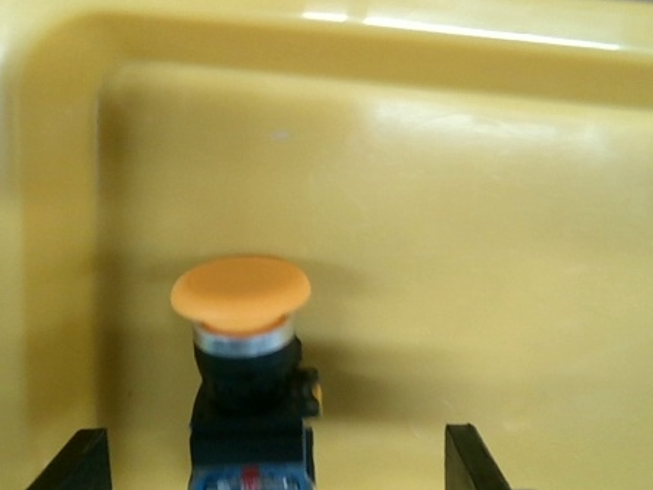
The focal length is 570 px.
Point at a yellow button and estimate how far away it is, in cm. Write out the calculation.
Pixel: (241, 290)
Opposite edges: (171, 295), (309, 295)
Span in the image = 309 − 171 = 138 px
True span ≈ 3.8 cm
Depth = focal length × true span / span in the image = 570 × 3.8 / 138 = 15.7 cm
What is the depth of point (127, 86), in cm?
16.6
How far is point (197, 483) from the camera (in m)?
0.164
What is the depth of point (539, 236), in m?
0.180
